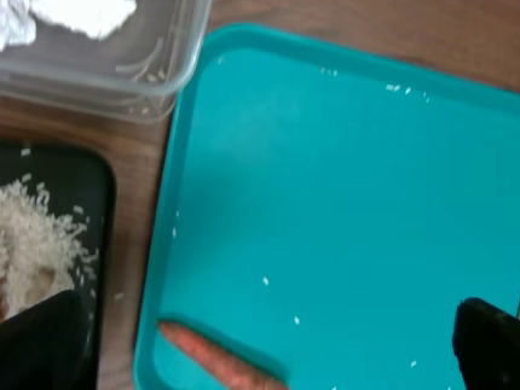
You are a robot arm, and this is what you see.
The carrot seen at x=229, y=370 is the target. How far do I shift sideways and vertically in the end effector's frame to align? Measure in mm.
32 mm to the left, 189 mm down

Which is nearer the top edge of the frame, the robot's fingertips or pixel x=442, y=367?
the robot's fingertips

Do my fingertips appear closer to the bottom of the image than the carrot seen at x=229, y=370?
no

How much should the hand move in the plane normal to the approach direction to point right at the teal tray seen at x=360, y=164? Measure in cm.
7.4 cm to the right, 6.5 cm down

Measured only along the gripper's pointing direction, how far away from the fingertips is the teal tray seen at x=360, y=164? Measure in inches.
9.0 in

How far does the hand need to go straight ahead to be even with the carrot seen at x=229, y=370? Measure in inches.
5.0 in

